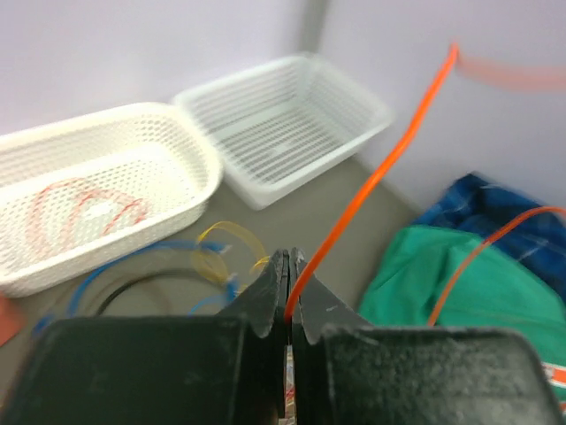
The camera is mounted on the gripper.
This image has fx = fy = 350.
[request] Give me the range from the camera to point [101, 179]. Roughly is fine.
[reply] 23 in.
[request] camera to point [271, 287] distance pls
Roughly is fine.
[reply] 4 in.
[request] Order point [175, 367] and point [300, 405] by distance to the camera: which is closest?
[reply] Point [175, 367].
